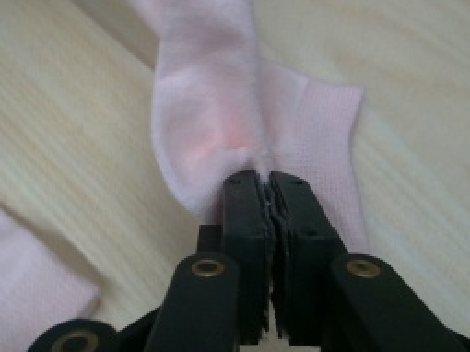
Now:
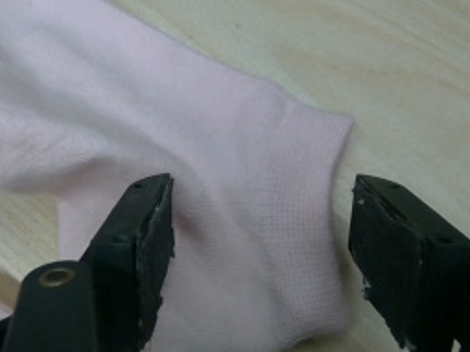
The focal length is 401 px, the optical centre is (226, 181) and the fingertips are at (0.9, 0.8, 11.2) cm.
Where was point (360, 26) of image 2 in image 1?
[415, 39]
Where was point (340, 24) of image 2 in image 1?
[396, 35]
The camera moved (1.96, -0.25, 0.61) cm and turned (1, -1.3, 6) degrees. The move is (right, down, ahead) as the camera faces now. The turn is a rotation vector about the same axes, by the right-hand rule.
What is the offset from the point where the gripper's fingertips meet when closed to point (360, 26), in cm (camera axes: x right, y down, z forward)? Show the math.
In image 1: (415, 39)
Lens distortion: small
With the camera's turn undone = (415, 39) rotated by (-1, 1.3, -6) degrees = (409, 26)
Shift in x = 409 - 360 = 49 px
Pixels from centre = 409 - 226 = 183 px
Depth = (focal length * move right - pixels from centre * move ahead) / shift = (401 * 1.96 - 183 * 0.61) / 49 = (785.96 - 111.63) / 49 = 674.33 / 49 = 13.8 cm
Right of the camera = (x - centre x) * depth / focal length = (360 - 226) * 13.8 / 401 = 4.6 cm
Down from the camera = (y - centre y) * depth / focal length = (26 - 181) * 13.8 / 401 = -5.3 cm
Offset = (right, down, depth) - fingertips = (4.6, -5.3, 13.8) - (0.9, 0.8, 11.2) = (3.7, -6.1, 2.6) cm
If I closed now, would that point be between the fingertips? no
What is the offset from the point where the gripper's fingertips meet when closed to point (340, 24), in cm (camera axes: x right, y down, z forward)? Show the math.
In image 1: (396, 35)
Lens distortion: small
With the camera's turn undone = (396, 35) rotated by (-1, 1.3, -6) degrees = (390, 24)
Shift in x = 390 - 340 = 50 px
Pixels from centre = 390 - 226 = 164 px
Depth = (focal length * move right - pixels from centre * move ahead) / shift = (401 * 1.96 - 164 * 0.61) / 50 = (785.96 - 100.04) / 50 = 685.92 / 50 = 13.7 cm
Right of the camera = (x - centre x) * depth / focal length = (340 - 226) * 13.7 / 401 = 3.9 cm
Down from the camera = (y - centre y) * depth / focal length = (24 - 181) * 13.7 / 401 = -5.4 cm
Offset = (right, down, depth) - fingertips = (3.9, -5.4, 13.7) - (0.9, 0.8, 11.2) = (3.0, -6.2, 2.5) cm
If I closed now, would that point be between the fingertips? no
